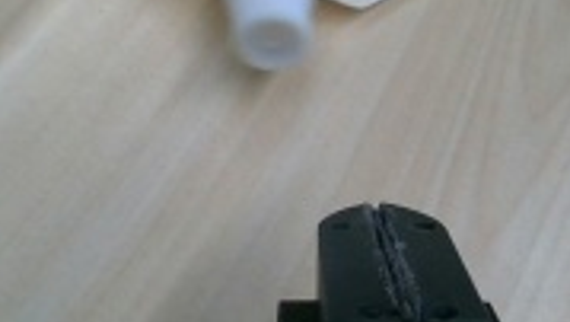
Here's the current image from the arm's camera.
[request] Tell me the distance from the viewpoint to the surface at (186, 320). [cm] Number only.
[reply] 14.3
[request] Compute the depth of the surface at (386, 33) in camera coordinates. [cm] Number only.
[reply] 18.8
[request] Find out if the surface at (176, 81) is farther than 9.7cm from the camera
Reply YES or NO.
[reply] YES.
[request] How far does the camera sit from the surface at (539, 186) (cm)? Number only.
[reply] 17.2
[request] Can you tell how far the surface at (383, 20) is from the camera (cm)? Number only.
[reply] 19.0
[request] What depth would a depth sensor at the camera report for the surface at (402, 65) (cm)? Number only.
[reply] 18.4
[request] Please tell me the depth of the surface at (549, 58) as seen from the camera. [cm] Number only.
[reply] 19.2
